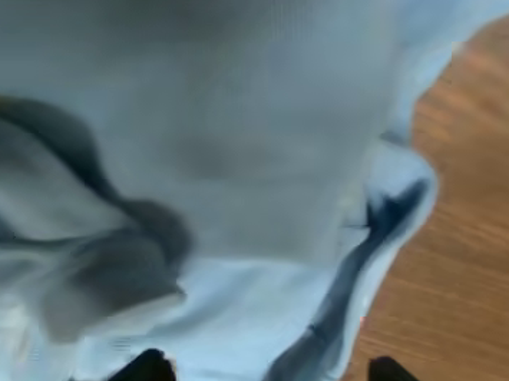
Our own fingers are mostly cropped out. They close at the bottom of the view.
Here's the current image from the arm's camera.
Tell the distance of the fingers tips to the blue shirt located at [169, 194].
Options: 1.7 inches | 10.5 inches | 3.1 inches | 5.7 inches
3.1 inches
